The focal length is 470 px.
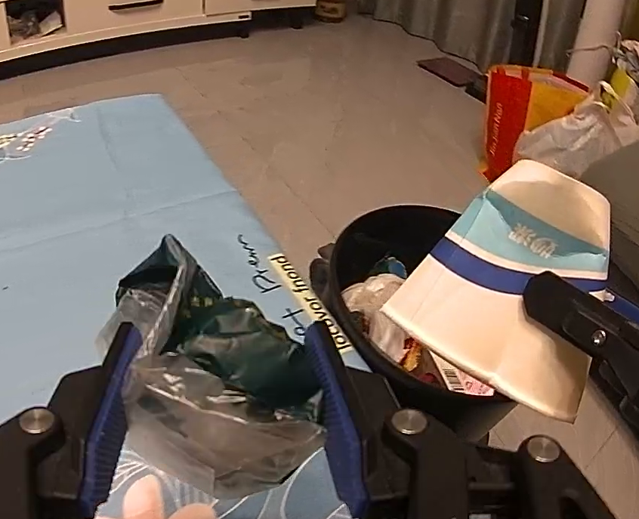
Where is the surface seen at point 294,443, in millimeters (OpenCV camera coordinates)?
(-4, 42, 100)

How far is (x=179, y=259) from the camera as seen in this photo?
0.131 m

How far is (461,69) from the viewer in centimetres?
199.2

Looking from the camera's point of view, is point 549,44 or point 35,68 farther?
point 549,44

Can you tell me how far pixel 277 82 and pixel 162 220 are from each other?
4.467 ft

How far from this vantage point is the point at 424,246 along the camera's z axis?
1.564 ft

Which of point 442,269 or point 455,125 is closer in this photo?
point 442,269

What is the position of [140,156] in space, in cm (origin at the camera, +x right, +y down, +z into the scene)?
(-19.1, -11.1, 46.4)

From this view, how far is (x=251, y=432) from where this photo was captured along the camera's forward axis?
0.097 meters

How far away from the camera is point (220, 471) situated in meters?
0.104

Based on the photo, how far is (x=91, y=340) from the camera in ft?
0.979

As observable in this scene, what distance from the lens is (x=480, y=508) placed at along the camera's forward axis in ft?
0.236

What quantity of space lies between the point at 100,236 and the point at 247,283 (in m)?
0.137

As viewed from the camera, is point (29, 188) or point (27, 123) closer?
point (29, 188)

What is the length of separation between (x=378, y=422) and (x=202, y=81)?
1677 mm

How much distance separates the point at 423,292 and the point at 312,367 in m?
0.083

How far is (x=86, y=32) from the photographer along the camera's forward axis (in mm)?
1514

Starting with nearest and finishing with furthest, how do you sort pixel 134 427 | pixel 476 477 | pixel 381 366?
1. pixel 476 477
2. pixel 134 427
3. pixel 381 366

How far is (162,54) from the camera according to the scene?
1713 mm

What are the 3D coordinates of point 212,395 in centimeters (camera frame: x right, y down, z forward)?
(-2.3, 3.0, 9.8)

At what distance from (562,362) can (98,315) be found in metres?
0.300

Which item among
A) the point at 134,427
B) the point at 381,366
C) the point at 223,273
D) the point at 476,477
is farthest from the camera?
the point at 223,273

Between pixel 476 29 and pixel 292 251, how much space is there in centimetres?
173.8
